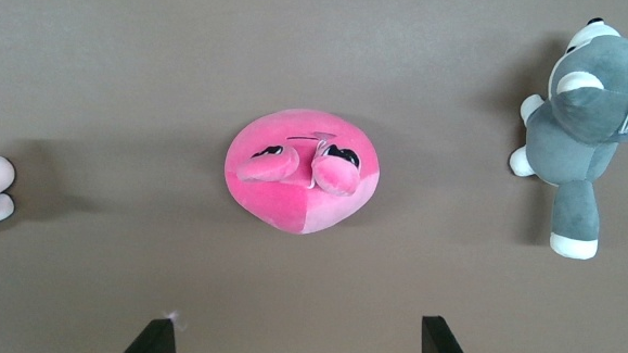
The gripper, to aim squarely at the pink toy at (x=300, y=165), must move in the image up.
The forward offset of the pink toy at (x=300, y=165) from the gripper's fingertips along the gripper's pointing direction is 10.6 inches.
